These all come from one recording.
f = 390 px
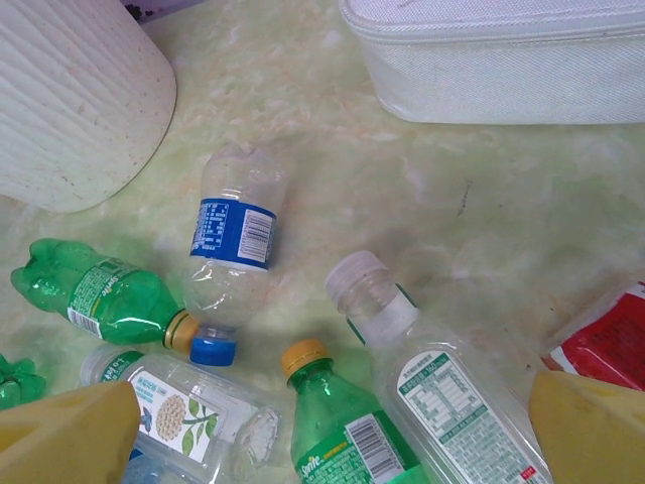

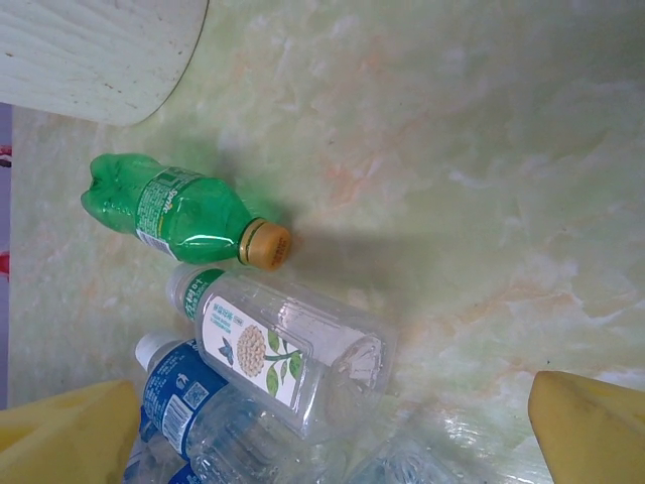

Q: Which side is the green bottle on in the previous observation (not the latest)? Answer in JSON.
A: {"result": "left"}
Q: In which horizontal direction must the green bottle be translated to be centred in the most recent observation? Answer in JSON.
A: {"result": "right"}
